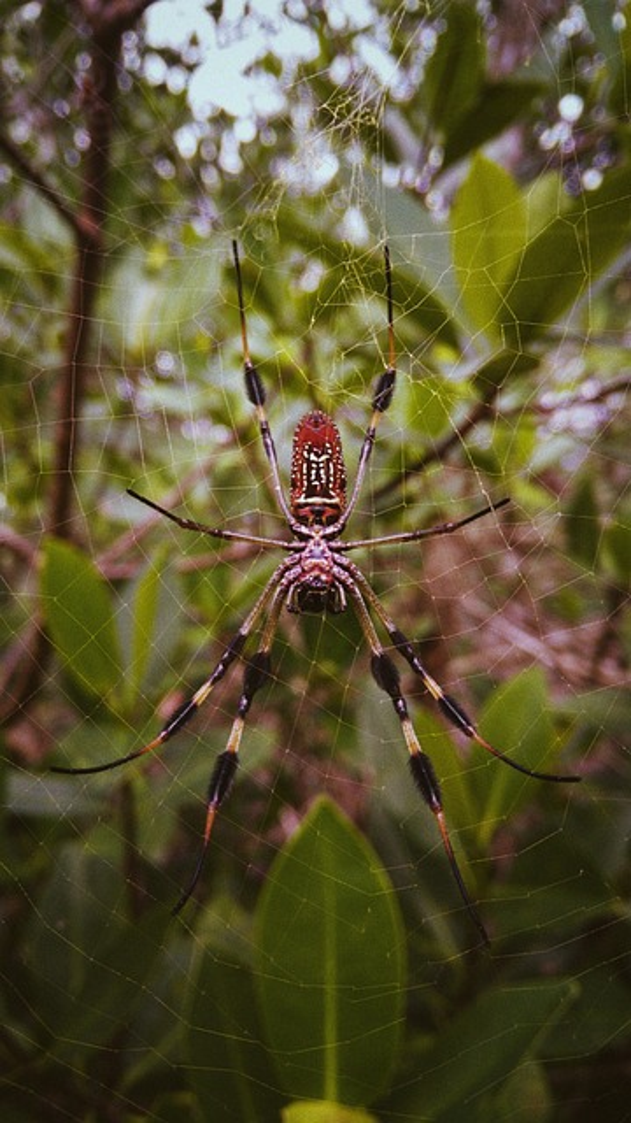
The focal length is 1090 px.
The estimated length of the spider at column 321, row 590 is 115 mm.
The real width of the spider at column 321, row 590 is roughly 82 mm.
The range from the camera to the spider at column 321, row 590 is 171 mm.
